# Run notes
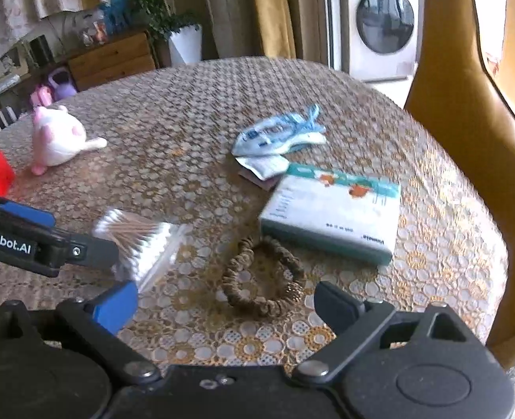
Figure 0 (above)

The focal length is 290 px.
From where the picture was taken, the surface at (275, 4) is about 128.6 centimetres away.
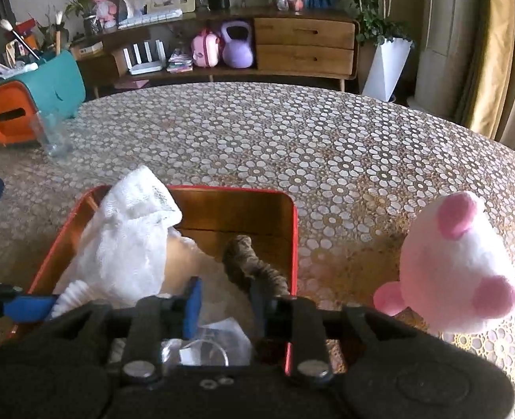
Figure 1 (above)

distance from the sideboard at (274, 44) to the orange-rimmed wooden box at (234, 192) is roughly 137.3 centimetres
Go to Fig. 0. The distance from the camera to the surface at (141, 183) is 33.4 centimetres.
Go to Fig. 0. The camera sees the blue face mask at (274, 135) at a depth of 34.8 centimetres.
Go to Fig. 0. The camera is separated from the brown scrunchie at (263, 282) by 22.6 centimetres.
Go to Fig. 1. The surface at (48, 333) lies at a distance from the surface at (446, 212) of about 22.0 centimetres.
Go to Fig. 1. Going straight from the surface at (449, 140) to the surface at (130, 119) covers 53.2 centimetres.
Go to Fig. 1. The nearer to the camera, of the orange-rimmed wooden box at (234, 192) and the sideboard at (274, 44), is the orange-rimmed wooden box.
